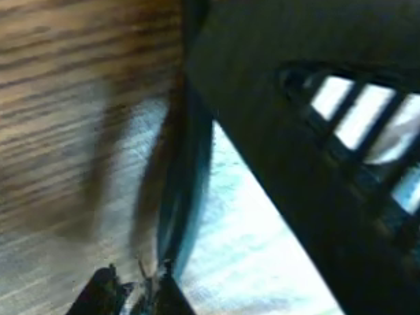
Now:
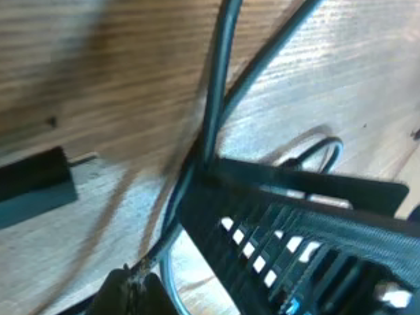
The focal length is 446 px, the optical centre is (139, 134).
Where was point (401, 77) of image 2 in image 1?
out of view
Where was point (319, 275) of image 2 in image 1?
moved
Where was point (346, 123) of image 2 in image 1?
out of view
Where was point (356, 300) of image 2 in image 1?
moved
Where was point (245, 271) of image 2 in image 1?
moved
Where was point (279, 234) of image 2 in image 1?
moved
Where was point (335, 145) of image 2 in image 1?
out of view
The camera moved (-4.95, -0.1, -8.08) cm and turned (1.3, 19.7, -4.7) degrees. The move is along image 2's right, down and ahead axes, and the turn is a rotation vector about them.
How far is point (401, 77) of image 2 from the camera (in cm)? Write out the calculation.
Same point in image 1: out of view, so can't triangulate
Depth by eye ≈ 36.7 cm
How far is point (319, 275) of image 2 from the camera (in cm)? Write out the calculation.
Same point in image 1: it moved, so can't triangulate
Depth by eye ≈ 12.4 cm
